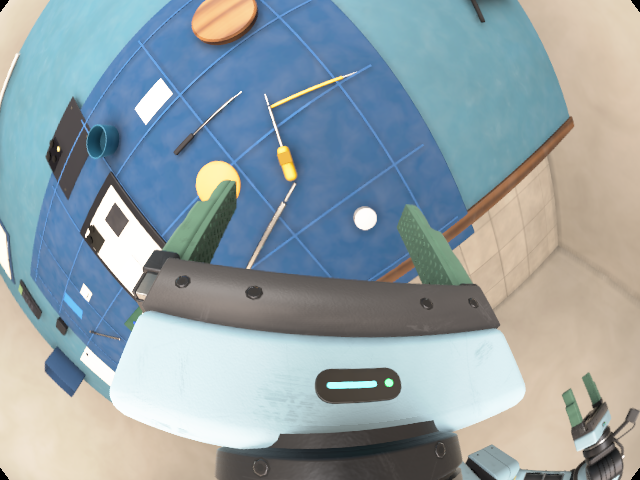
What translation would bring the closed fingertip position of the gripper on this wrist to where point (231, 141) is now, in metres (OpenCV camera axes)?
(-0.151, -0.144, 0.207)

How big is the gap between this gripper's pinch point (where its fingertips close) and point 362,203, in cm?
28.0

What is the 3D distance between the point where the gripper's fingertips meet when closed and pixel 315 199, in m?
0.262

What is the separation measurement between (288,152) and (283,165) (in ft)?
0.076

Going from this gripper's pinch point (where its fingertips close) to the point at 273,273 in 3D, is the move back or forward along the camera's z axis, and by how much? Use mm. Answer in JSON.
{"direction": "back", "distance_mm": 85}

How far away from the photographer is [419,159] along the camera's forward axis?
1.283 feet

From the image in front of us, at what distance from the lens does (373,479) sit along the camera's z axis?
2.2 cm

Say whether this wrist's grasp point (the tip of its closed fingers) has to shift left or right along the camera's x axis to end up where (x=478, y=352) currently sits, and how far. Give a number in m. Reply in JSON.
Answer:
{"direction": "right", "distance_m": 0.044}

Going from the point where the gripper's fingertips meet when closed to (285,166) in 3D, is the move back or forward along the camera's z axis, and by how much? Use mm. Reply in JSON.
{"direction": "forward", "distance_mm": 215}

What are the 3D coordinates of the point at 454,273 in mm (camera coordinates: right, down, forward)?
(64, 16, 99)

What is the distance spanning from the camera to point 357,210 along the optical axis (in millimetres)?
415

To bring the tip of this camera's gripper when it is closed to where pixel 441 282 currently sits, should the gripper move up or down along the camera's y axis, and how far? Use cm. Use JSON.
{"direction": "down", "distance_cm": 4.4}

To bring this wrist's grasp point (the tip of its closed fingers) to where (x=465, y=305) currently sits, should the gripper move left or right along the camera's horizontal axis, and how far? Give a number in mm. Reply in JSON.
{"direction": "right", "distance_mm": 47}

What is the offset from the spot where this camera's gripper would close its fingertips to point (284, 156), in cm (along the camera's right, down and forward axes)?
(-5.8, -10.9, 20.6)

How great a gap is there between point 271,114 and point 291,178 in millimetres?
113

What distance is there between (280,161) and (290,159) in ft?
0.053

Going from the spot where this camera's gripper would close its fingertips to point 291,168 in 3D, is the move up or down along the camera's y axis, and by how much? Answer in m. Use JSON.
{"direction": "up", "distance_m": 0.092}

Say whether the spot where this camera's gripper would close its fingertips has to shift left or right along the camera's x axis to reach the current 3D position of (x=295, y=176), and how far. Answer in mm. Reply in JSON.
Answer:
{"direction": "left", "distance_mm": 41}

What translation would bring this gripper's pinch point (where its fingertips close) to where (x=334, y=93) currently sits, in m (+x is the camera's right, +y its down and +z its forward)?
(0.023, -0.219, 0.189)

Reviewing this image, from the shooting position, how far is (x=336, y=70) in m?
0.324
